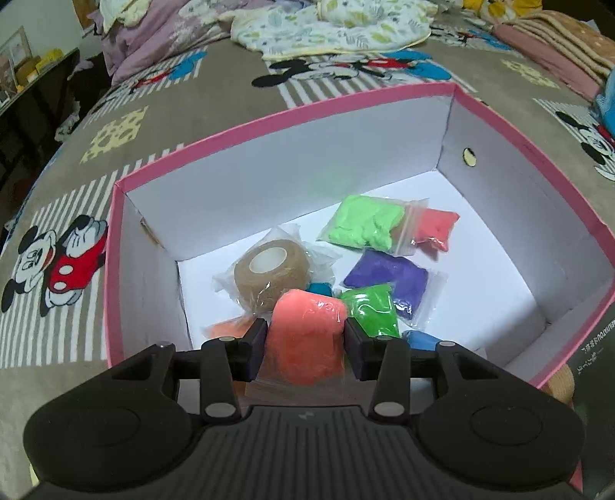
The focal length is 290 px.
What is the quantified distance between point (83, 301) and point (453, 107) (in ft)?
1.345

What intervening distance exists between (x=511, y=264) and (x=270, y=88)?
1.424ft

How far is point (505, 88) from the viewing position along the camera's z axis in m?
0.399

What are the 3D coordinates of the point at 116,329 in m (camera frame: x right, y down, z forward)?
(-0.089, 0.035, 0.111)

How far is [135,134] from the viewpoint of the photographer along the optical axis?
1.368 feet

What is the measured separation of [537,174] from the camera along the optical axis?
151mm

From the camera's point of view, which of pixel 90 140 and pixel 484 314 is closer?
pixel 484 314

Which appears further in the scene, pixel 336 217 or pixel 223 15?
pixel 223 15

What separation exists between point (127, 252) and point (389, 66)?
537 mm

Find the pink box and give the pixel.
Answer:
(292,115)

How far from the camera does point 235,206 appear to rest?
223 millimetres

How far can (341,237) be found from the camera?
0.744 feet

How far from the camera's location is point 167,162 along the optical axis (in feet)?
0.556

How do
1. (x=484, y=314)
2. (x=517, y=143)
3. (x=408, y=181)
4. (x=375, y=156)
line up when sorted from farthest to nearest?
(x=408, y=181)
(x=375, y=156)
(x=484, y=314)
(x=517, y=143)

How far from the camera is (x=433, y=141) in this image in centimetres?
24.1

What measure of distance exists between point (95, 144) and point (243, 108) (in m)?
0.330

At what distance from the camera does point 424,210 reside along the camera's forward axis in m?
0.221

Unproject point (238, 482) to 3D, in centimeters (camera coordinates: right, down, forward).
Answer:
(-1.2, 4.0, 3.8)

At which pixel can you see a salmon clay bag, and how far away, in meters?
[306,339], 0.144 meters
